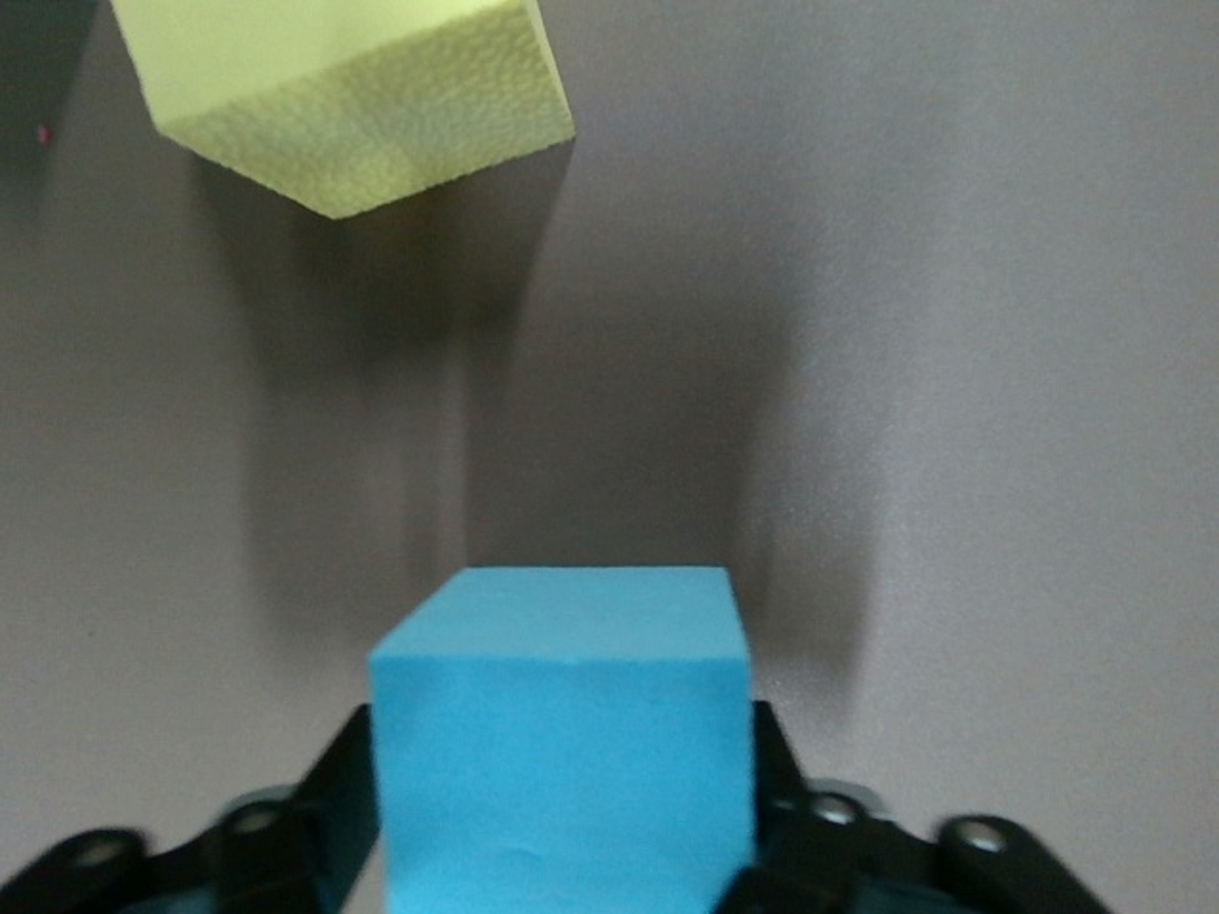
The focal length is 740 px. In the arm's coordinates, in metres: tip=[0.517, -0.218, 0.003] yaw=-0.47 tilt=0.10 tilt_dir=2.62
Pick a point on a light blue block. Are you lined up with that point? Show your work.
Light blue block: pixel (564, 743)
Going straight down, the gripper lands at: (570, 712)
Offset right in the picture ≈ 0.010 m
Offset up in the picture ≈ 0.026 m (measured in the arm's xy plane; from this camera angle, the point appears below the landing spot)
Picture right, in the arm's axes = (cos(yaw), sin(yaw)) = (cos(-0.47), sin(-0.47)) = (0.892, -0.453)
Picture up, in the arm's axes = (-sin(yaw), cos(yaw)) = (0.453, 0.892)
Move = offset right · picture right + offset up · picture up = 0.010 · (0.892, -0.453) + 0.026 · (0.453, 0.892) = (0.021, 0.019) m
New position = tip + move = (0.517, -0.218) + (0.021, 0.019) = (0.538, -0.199) m
Distance to move = √(0.021² + 0.019²) = 0.028 m
Lined up (within 0.02 m)? 0.028 ≥ 0.02, so no
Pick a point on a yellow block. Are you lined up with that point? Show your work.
Yellow block: pixel (353, 105)
Going straight down, the gripper lands at: (570, 712)
Offset right in the picture ≈ -0.026 m
Offset up in the picture ≈ 0.121 m
Picture right, in the arm's axes = (cos(yaw), sin(yaw)) = (cos(-0.47), sin(-0.47)) = (0.892, -0.453)
Picture up, in the arm's axes = (-sin(yaw), cos(yaw)) = (0.453, 0.892)
Move = offset right · picture right + offset up · picture up = -0.026 · (0.892, -0.453) + 0.121 · (0.453, 0.892) = (0.032, 0.120) m
New position = tip + move = (0.517, -0.218) + (0.032, 0.120) = (0.549, -0.098) m
Distance to move = √(0.032² + 0.120²) = 0.124 m
Lined up (within 0.02 m)? 0.124 ≥ 0.02, so no
